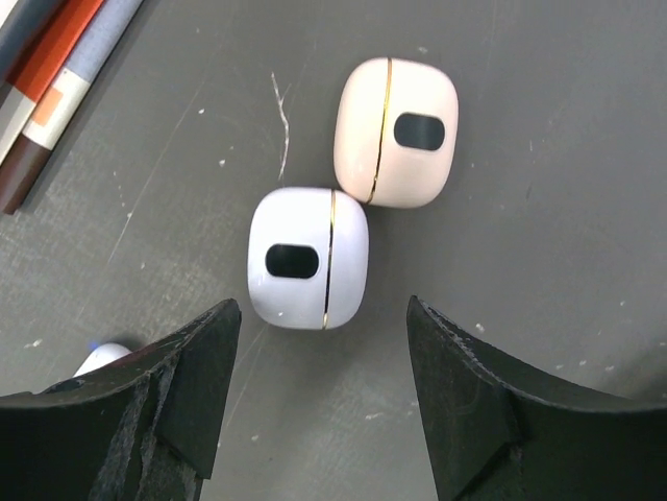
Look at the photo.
[request] What distance separates the white charging case located at [309, 232] from the camera? Round it.
[reply] 15 cm.
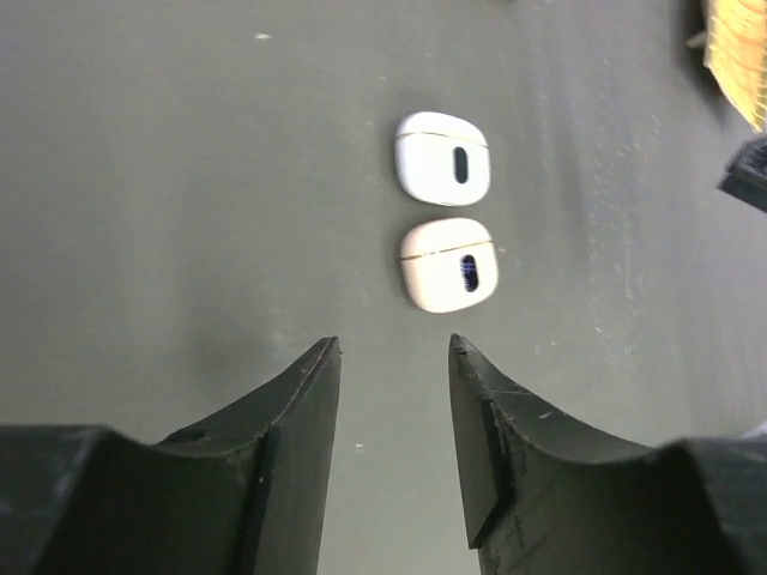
[request] What distance separates the cream charging case located at [446, 254] from the camera? Round it.
[reply] 22 cm.
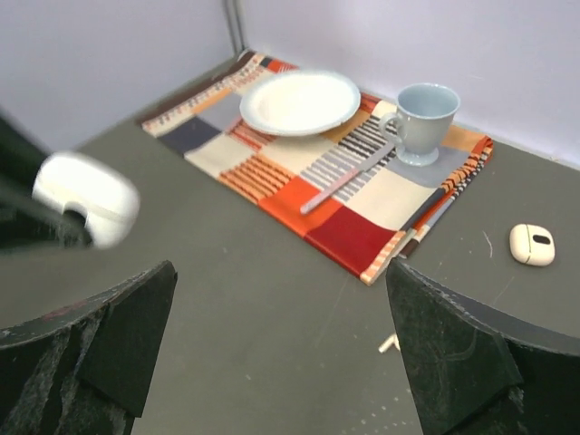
[request] What distance separates the white charging case located at [73, 181] from the camera? Round it.
[reply] 18 cm.
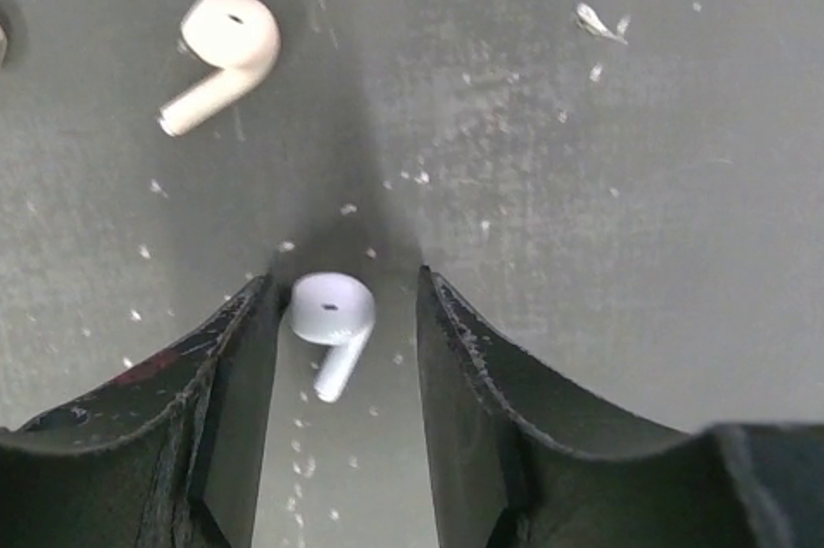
[request] What distance separates the white earbud located at [230, 30] from the camera? Round it.
[reply] 13 cm.
